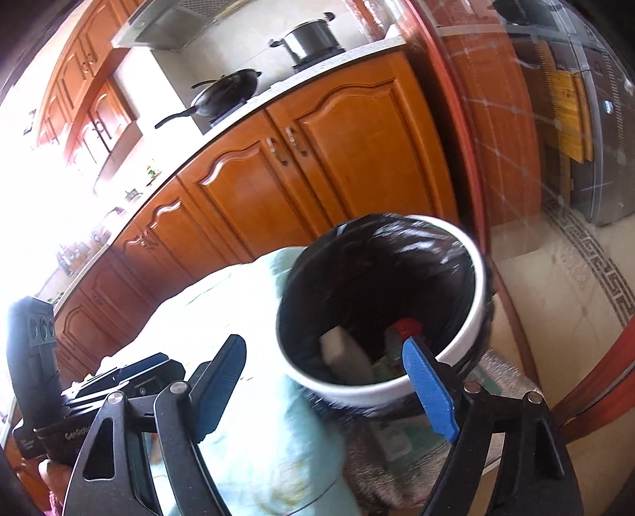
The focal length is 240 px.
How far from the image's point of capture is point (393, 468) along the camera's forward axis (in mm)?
263

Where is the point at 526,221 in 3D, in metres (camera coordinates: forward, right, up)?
(0.341, 0.391, 0.099)

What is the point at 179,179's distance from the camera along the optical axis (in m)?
0.796

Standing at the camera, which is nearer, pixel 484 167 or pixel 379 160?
pixel 484 167

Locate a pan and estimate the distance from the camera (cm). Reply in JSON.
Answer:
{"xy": [225, 92], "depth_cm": 72.2}

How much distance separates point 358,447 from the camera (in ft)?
1.016

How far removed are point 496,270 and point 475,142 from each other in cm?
39.4

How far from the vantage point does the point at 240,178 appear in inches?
30.62

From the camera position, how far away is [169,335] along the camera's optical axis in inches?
15.83

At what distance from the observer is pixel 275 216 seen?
34.45 inches

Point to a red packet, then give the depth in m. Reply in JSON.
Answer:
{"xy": [405, 328], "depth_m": 0.293}

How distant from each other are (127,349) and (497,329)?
1.020 meters

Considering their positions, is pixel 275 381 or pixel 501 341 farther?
pixel 501 341

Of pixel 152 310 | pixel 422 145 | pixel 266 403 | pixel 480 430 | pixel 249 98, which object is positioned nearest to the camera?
pixel 480 430

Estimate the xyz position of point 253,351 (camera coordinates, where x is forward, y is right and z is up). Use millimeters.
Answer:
(261, -78, -89)

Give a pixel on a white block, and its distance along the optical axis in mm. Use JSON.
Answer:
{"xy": [346, 353], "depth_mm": 260}

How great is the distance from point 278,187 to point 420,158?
48.1cm

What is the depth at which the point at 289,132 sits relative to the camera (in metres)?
0.654

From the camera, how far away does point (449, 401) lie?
0.066 meters

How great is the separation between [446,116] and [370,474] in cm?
90.4

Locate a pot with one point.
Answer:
(310, 38)
